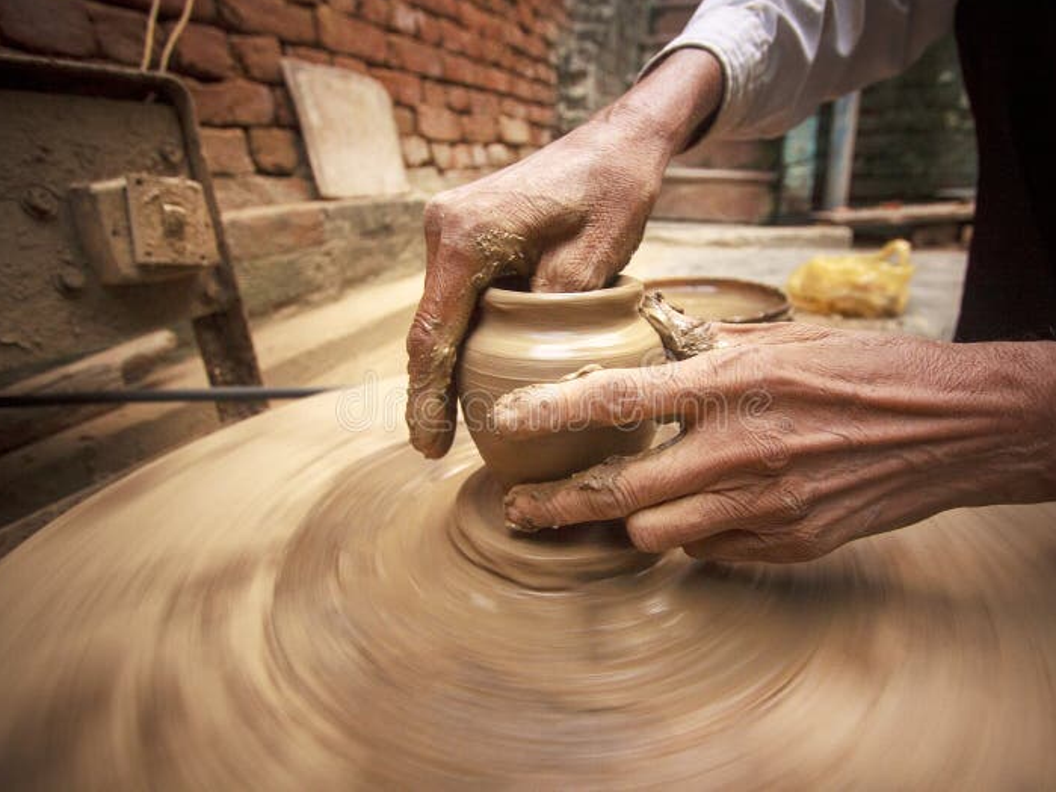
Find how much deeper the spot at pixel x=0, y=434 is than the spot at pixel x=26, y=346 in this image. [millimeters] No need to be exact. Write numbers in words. One hundred eighty-three millimetres
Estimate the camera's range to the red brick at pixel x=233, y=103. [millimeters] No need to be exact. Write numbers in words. One thousand four hundred forty-five millimetres
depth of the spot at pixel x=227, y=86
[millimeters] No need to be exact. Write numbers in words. One thousand four hundred thirty-two millimetres
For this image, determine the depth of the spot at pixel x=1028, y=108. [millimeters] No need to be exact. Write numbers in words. Eight hundred eighty-four millimetres
